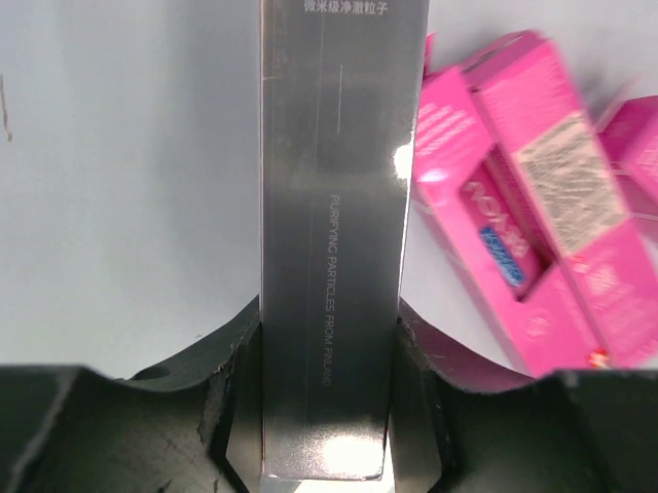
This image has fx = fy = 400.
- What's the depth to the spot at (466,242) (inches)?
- 6.5 in
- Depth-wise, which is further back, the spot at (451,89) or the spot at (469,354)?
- The spot at (451,89)
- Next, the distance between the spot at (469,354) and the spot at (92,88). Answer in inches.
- 6.7 in
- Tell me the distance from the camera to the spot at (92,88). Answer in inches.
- 6.3 in
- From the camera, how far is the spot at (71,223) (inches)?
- 6.7 in
